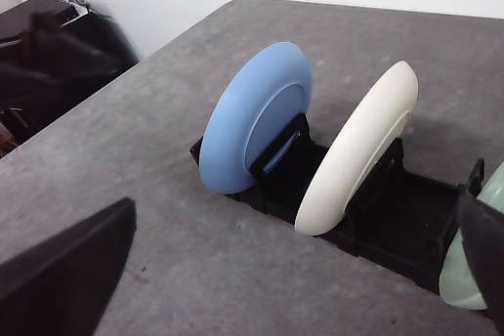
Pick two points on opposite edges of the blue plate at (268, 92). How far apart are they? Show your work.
True size ≈ 18.6 cm
Edge pixels: (204, 183), (301, 51)
Size in pixels = √((301 - 204)² + (183 - 51)²) = 164 px
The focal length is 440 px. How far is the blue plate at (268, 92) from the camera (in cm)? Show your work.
Depth = focal length × true size / size in pixels = 440 × 18.6 / 164 = 49.9 cm
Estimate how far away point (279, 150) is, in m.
0.550
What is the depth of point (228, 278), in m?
0.488
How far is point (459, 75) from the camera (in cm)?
65.3
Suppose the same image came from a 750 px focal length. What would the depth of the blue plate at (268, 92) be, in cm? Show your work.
Depth = focal length × true size / size in pixels = 750 × 18.6 / 164 = 85.1 cm
